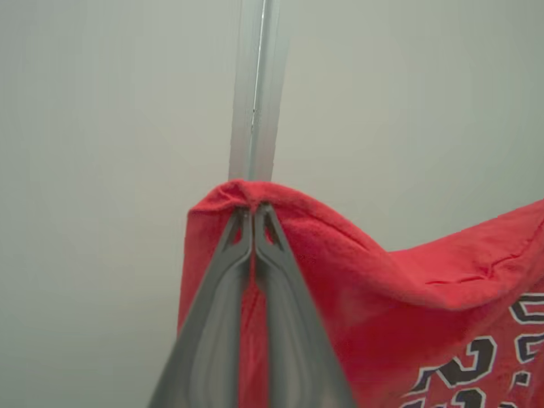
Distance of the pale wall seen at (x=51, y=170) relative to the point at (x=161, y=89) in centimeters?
17
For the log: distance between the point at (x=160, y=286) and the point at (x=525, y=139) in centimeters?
82
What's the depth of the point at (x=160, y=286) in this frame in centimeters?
40
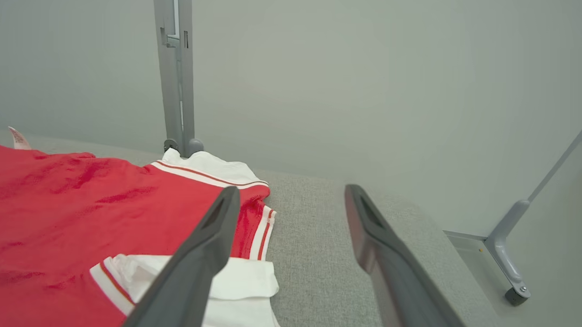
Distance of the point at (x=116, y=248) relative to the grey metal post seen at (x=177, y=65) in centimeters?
50
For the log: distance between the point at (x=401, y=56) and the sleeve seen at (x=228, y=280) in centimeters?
58
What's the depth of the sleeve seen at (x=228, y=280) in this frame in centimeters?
22
